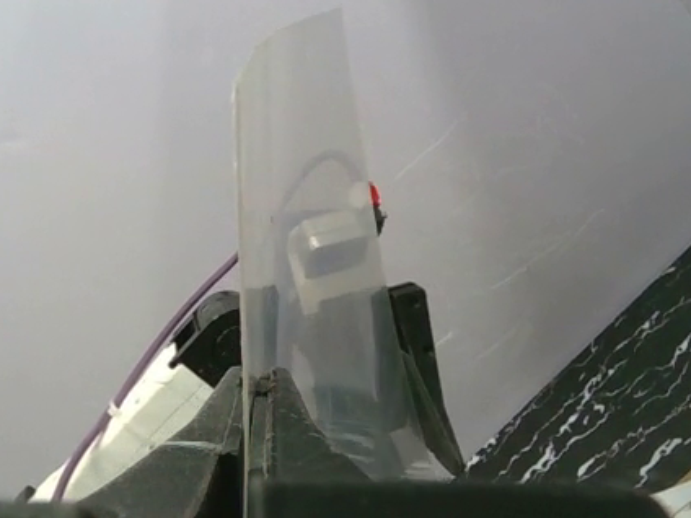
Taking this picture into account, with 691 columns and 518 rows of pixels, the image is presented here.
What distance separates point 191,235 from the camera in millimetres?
796

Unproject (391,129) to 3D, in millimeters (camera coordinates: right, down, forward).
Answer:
(50, -144, 805)

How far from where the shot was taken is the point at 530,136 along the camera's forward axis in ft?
2.756

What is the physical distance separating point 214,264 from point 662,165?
548mm

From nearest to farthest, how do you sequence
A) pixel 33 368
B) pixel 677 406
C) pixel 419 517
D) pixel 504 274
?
pixel 419 517, pixel 677 406, pixel 33 368, pixel 504 274

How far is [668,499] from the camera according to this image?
671mm

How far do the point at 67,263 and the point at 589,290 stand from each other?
63.2 centimetres

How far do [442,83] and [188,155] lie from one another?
292mm

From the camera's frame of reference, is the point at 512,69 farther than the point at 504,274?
No

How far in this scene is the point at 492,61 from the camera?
80.9 cm

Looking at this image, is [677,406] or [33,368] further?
[33,368]

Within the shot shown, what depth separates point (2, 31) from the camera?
705 millimetres

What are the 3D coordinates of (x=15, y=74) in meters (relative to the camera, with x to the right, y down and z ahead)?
(-0.344, -0.193, 0.718)

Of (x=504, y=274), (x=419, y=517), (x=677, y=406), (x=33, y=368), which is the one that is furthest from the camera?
(x=504, y=274)

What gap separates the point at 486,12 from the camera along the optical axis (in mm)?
793

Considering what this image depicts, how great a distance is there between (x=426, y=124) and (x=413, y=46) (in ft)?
0.280

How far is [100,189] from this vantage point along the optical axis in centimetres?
76.4

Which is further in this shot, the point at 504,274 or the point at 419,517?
the point at 504,274

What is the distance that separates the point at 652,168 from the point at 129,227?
2.041 ft

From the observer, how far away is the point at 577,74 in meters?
0.833

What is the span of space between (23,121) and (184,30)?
0.196 m

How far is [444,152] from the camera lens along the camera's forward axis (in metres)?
0.824

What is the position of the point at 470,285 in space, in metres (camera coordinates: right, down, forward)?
(0.149, 0.034, 0.873)
